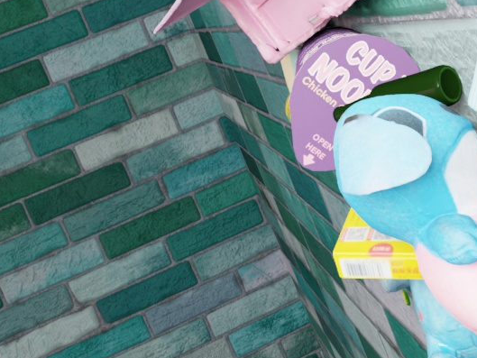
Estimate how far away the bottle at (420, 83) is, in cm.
67.9
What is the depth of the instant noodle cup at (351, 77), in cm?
78.5
